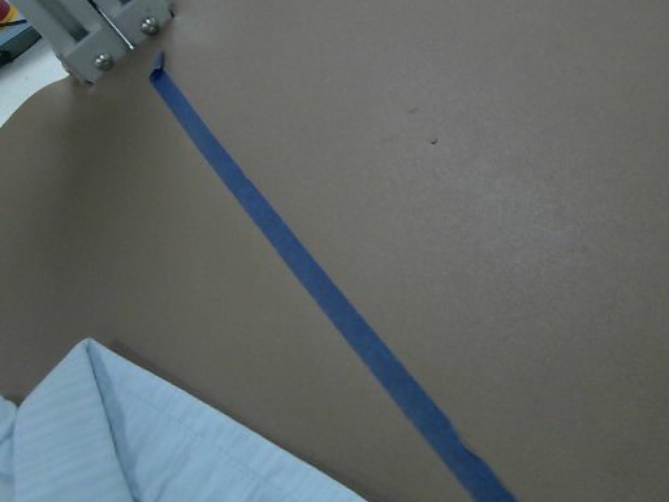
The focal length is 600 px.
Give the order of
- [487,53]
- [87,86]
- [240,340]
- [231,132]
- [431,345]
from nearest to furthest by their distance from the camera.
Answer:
[431,345] < [240,340] < [487,53] < [231,132] < [87,86]

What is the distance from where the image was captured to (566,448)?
6.89 inches

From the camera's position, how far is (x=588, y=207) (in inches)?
8.27

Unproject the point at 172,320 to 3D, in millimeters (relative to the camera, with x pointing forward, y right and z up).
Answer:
(259, -69, -30)

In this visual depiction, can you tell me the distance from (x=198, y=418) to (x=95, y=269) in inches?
4.03

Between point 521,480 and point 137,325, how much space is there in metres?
0.17

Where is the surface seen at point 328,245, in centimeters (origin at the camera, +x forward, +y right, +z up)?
(24.6, -0.2, 0.2)

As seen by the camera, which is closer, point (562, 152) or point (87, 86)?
point (562, 152)

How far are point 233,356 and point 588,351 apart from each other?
13.1 centimetres

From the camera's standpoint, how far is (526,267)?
8.20 inches

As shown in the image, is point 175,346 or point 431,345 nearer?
point 431,345

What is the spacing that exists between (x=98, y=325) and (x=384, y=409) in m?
0.14

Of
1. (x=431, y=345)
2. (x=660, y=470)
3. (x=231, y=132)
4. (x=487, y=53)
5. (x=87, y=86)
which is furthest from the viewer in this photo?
(x=87, y=86)

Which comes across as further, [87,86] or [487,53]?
[87,86]

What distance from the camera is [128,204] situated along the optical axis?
0.997ft

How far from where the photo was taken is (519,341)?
197 mm

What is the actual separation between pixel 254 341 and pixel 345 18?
0.17 meters

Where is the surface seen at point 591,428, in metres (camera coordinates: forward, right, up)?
(0.175, 0.077, -0.053)

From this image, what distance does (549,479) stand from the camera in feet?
0.57

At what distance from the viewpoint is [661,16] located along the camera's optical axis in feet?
0.78

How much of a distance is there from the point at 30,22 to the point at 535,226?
274 millimetres

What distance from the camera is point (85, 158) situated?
0.34 m

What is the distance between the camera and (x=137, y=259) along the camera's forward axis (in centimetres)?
28.3
